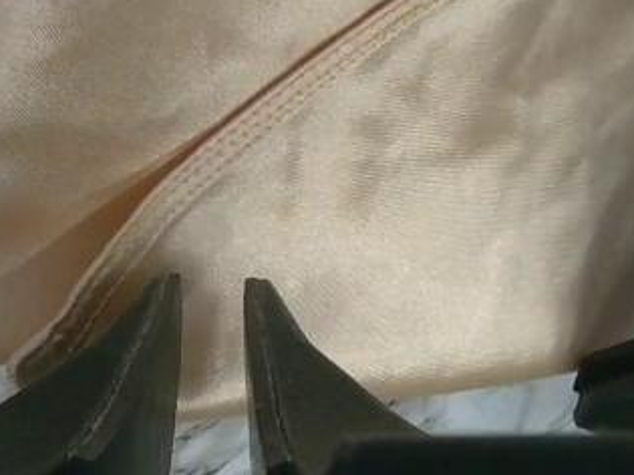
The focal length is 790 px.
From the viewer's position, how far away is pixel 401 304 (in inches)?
8.14

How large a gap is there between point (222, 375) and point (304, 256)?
3.3 centimetres

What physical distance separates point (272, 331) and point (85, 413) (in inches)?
1.39

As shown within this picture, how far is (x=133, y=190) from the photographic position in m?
0.156

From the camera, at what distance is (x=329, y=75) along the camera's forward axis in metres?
0.172

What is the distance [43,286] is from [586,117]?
0.511 ft

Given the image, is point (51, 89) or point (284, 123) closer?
point (51, 89)

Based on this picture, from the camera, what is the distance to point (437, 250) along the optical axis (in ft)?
0.686

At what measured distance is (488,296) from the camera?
22.3 cm

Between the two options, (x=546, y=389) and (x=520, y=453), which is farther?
(x=546, y=389)

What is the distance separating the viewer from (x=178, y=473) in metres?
0.200

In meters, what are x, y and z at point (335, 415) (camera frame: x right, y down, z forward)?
(0.002, 0.019, 0.084)

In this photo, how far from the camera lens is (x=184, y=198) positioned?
0.523 ft

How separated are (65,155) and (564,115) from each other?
141 mm

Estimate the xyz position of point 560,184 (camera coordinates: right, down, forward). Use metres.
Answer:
(0.068, -0.015, 0.229)

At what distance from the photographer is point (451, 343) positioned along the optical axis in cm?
22.0

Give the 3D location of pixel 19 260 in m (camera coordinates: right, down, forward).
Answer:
(-0.057, 0.004, 0.147)

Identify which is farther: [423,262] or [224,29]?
[423,262]

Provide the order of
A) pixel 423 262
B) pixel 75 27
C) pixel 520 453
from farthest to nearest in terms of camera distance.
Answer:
pixel 423 262 → pixel 75 27 → pixel 520 453

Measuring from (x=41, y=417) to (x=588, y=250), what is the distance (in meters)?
0.195

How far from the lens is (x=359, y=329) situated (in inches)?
7.89

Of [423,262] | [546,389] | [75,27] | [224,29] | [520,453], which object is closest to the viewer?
[520,453]

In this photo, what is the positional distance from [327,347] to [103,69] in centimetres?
9.1
